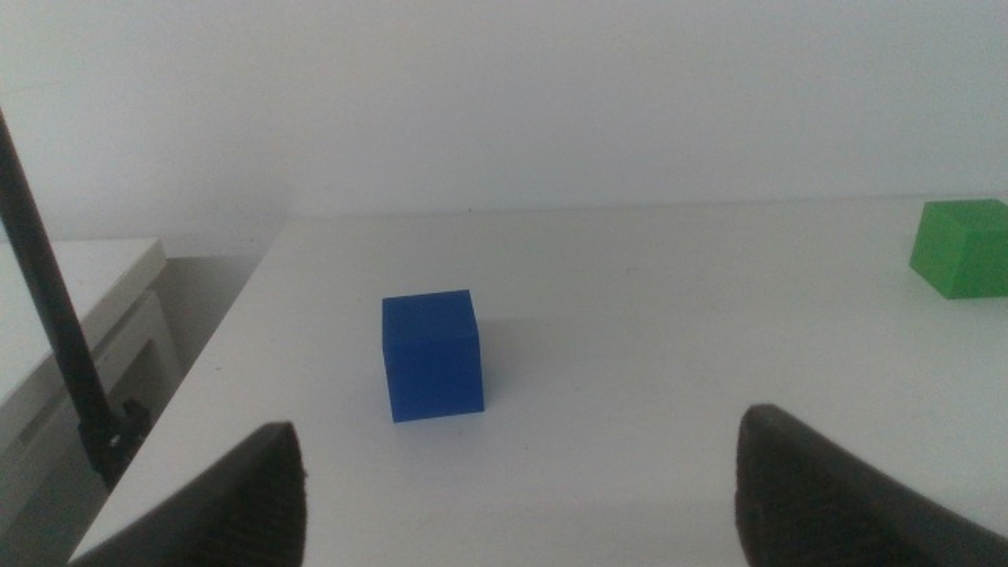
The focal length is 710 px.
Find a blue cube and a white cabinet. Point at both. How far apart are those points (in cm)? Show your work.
Blue cube: at (432, 355), depth ≈ 36.2 cm
White cabinet: at (107, 287), depth ≈ 55.0 cm
Difference in the image plane ≈ 27.2 cm
Depth difference = 55.0 - 36.2 = 18.8 cm
Distance = sqrt(difference in the image plane^2 + depth difference^2) = sqrt(27.2^2 + 18.8^2) = 33.1 cm
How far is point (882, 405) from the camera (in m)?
0.376
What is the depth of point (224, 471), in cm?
9.6
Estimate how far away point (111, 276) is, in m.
0.566
